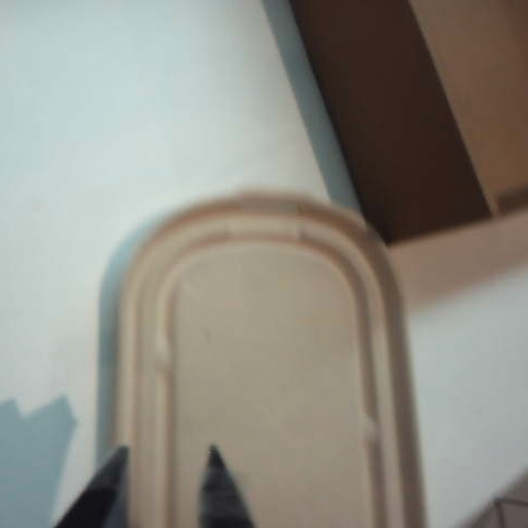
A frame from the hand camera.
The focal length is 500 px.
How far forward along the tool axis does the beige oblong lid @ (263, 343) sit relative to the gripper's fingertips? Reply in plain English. That'd be 3.8 inches.
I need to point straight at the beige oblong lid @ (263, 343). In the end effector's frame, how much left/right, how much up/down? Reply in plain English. Go 1.1 inches right and 1.8 inches down.
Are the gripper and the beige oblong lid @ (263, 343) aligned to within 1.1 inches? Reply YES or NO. NO
